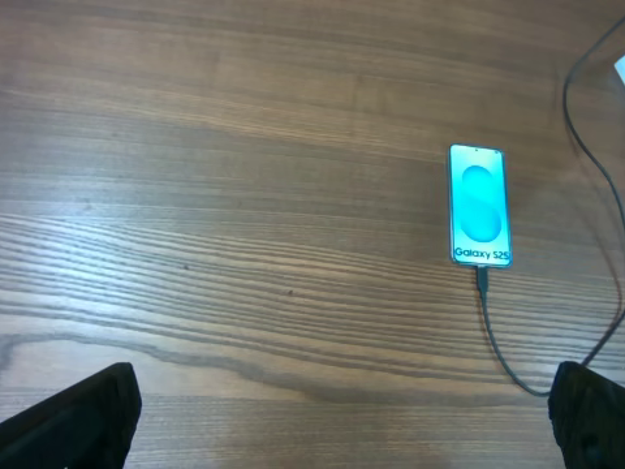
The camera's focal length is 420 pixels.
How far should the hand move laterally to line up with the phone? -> right by 15.2cm
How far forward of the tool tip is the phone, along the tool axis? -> around 36.2cm
